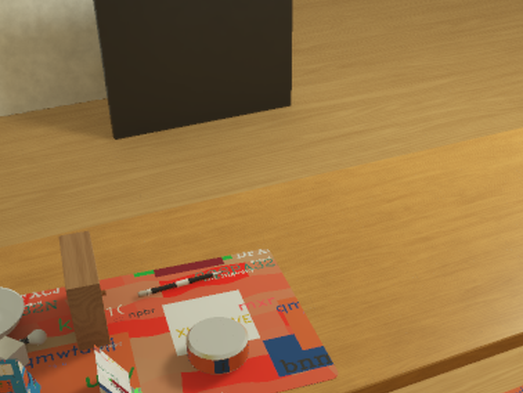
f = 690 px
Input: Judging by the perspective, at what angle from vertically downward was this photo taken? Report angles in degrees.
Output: 59°.
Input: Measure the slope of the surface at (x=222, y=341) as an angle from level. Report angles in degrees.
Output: 0°.
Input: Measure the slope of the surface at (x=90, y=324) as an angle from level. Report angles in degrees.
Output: 90°.
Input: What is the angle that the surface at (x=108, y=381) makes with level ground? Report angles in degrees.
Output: 59°.
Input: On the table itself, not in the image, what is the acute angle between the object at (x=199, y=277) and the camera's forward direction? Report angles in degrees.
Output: 66°.
